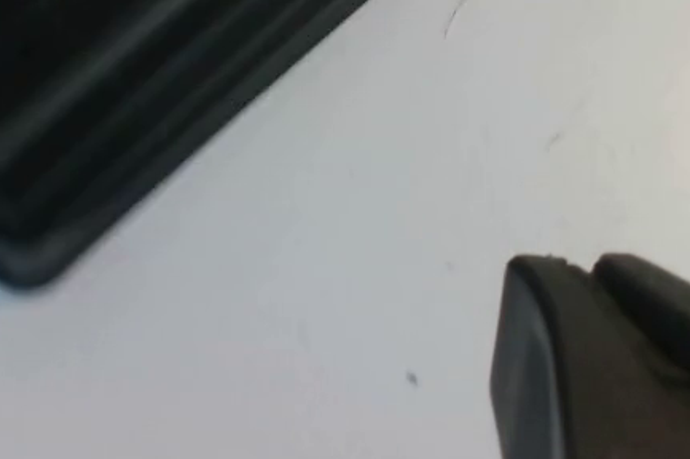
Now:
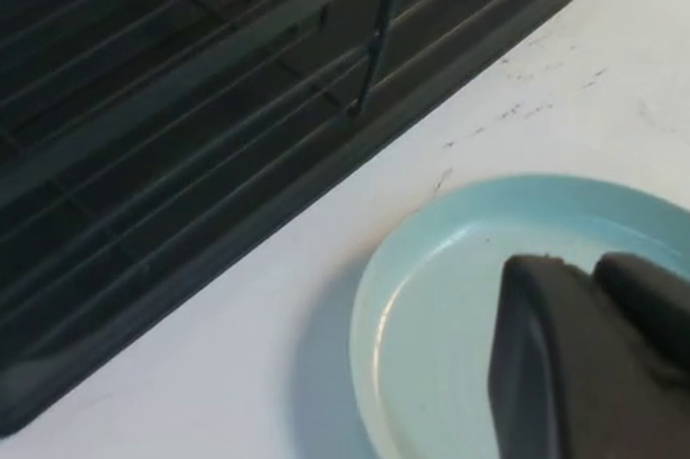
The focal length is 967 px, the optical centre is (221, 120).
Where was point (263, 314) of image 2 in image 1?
[282, 159]
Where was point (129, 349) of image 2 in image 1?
[153, 198]
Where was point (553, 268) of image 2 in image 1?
on the gripper
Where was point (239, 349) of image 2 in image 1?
[260, 195]
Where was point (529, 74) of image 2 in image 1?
out of view
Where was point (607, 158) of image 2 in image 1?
out of view
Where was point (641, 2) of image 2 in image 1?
out of view
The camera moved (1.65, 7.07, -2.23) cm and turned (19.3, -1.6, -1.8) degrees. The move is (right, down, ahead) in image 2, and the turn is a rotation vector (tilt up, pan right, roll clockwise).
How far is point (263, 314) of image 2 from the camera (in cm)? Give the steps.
In image 1: (282, 159)
Lens distortion: small
With the camera's turn undone = (282, 159) rotated by (-19.3, 1.6, 1.8) degrees = (308, 506)
Parallax in y = 506 - 314 = 192 px
Pixels from centre = 506 - 120 = 386 px
Depth = (focal length * move down - pixels from centre * move ahead) / parallax = (967 * 7.07 - 386 * (-2.23)) / 192 = (6836.69 - (-860.78)) / 192 = 7697.47 / 192 = 40.1 cm
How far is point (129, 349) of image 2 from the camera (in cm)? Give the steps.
In image 1: (153, 198)
Lens distortion: small
With the camera's turn undone = (153, 198) rotated by (-19.3, 1.6, 1.8) degrees = (167, 546)
Parallax in y = 546 - 349 = 197 px
Pixels from centre = 546 - 120 = 426 px
Depth = (focal length * move down - pixels from centre * move ahead) / parallax = (967 * 7.07 - 426 * (-2.23)) / 197 = (6836.69 - (-949.98)) / 197 = 7786.67 / 197 = 39.5 cm
